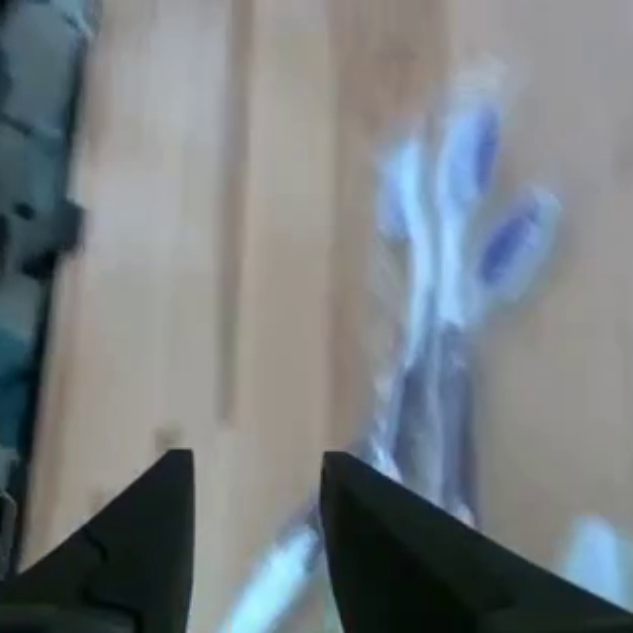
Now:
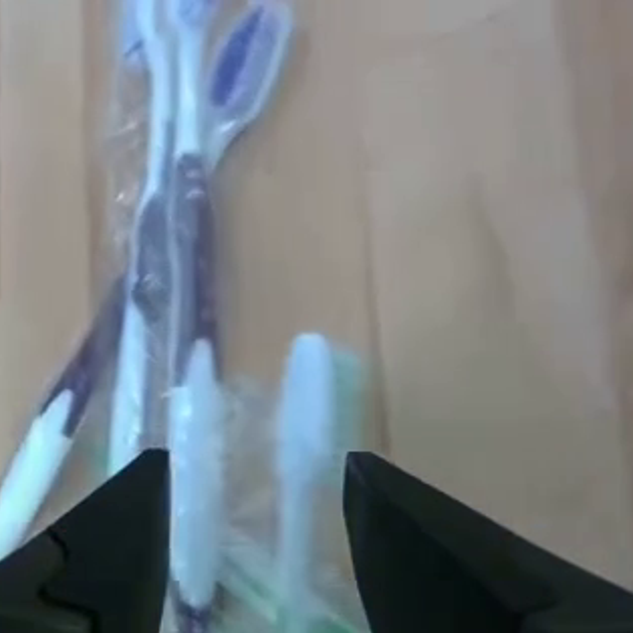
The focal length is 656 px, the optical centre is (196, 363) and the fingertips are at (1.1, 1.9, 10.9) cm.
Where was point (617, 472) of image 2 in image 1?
out of view
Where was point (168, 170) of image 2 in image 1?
[432, 337]
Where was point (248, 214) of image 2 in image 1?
[509, 384]
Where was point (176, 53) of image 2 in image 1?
[439, 226]
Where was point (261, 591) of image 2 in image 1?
out of view
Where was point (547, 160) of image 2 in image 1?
out of view
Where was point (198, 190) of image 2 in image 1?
[461, 360]
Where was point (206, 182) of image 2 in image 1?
[468, 352]
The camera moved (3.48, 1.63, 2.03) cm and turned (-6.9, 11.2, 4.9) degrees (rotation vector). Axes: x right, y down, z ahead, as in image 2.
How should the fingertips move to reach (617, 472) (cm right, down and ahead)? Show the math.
Same point in image 1: out of view, so can't triangulate
Depth ≈ 11.8 cm
Right of the camera = (x − centre x) × depth ÷ focal length = (617 − 196) × 11.8 ÷ 656 = 7.6 cm
Down from the camera = (y − centre y) × depth ÷ focal length = (472 − 363) × 11.8 ÷ 656 = 2.0 cm
Offset = (right, down, depth) − fingertips = (7.6, 2.0, 11.8) − (1.1, 1.9, 10.9) = (6.5, 0.1, 0.9) cm
Between the fingers? no
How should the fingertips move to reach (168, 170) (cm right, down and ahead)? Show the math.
Same point in image 1: (432, 337)
Lens distortion: small
With the camera's turn undone = (432, 337) rotated by (6.9, -11.2, -4.9) degrees = (291, 246)
Parallax in x = 291 − 168 = 123 px
Pixels from centre = 291 − 196 = 95 px
Depth = (focal length × move right − pixels from centre × move ahead) ÷ parallax = (656 × 3.48 − 95 × 2.03) ÷ 123 = (2282.88 − 192.85) ÷ 123 = 2090.03 ÷ 123 = 17.0 cm
Right of the camera = (x − centre x) × depth ÷ focal length = (168 − 196) × 17.0 ÷ 656 = -0.7 cm
Down from the camera = (y − centre y) × depth ÷ focal length = (170 − 363) × 17.0 ÷ 656 = -5.0 cm
Offset = (right, down, depth) − fingertips = (-0.7, -5.0, 17.0) − (1.1, 1.9, 10.9) = (-1.8, -6.9, 6.1) cm
Between the fingers? no
